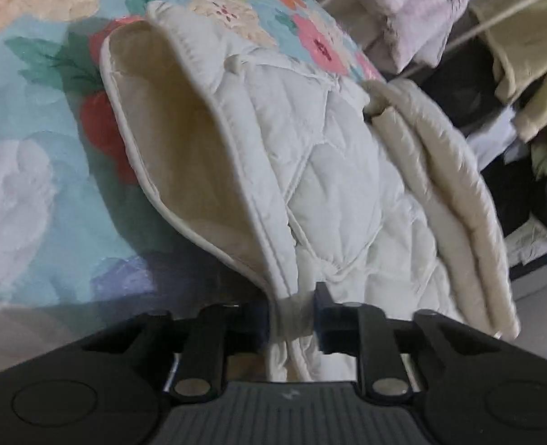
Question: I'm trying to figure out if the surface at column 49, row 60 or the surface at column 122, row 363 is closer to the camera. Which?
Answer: The surface at column 122, row 363.

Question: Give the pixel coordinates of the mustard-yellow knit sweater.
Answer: This image doesn't seem to have a mustard-yellow knit sweater in it.

